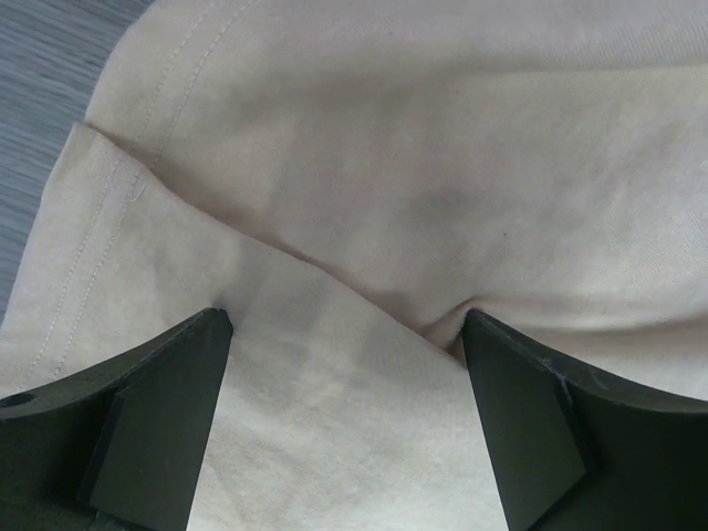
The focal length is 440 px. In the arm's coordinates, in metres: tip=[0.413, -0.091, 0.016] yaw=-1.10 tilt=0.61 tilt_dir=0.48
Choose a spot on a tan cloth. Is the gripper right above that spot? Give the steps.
Tan cloth: pixel (345, 174)
Going straight down, the gripper lands at: (345, 321)
Gap right in the picture ≈ -0.001 m
Gap up in the picture ≈ 0.050 m
Picture right, in the arm's axes = (cos(yaw), sin(yaw)) = (cos(-1.10), sin(-1.10)) = (0.454, -0.891)
Picture up, in the arm's axes = (-sin(yaw), cos(yaw)) = (0.891, 0.454)
Move = gap right · picture right + gap up · picture up = -0.001 · (0.454, -0.891) + 0.050 · (0.891, 0.454) = (0.044, 0.024) m
Goal = tip + move = (0.413, -0.091) + (0.044, 0.024) = (0.457, -0.067) m
Length of the move = √(0.044² + 0.024²) = 0.050 m
Lined up (within 0.02 m)? 0.050 ≥ 0.02, so no
